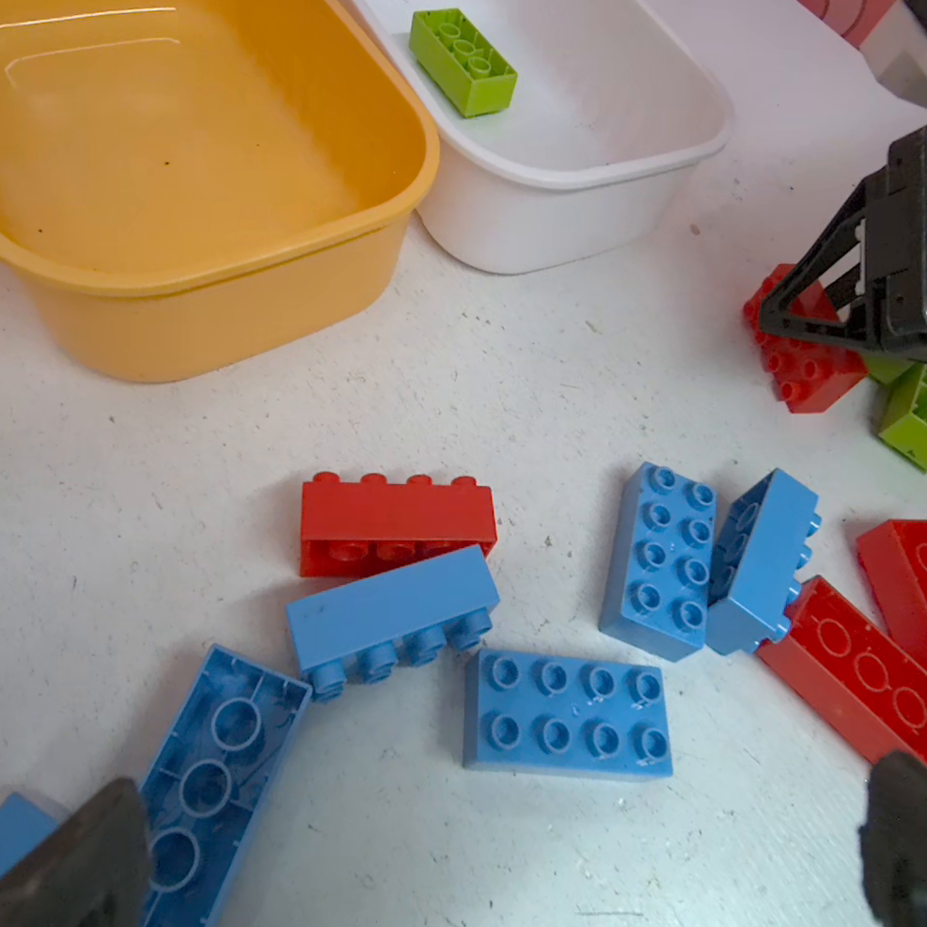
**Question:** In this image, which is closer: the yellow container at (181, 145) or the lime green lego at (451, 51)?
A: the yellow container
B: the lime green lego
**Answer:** A: the yellow container

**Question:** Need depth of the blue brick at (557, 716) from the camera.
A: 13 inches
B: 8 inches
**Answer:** B: 8 inches

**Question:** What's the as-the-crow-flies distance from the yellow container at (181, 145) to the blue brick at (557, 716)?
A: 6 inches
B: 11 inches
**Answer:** B: 11 inches

